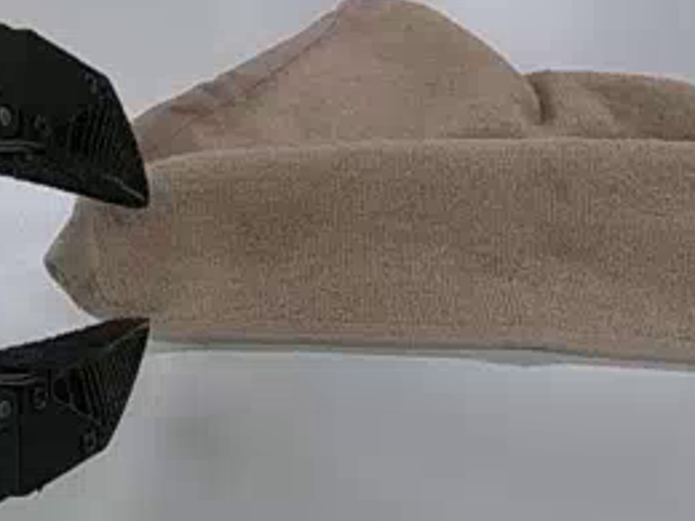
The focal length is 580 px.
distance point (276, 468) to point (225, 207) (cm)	11
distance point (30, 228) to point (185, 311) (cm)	9
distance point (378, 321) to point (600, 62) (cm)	26
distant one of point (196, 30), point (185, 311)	point (196, 30)
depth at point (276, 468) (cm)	20
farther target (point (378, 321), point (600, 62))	point (600, 62)
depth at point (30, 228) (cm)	27
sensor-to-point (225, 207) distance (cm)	25
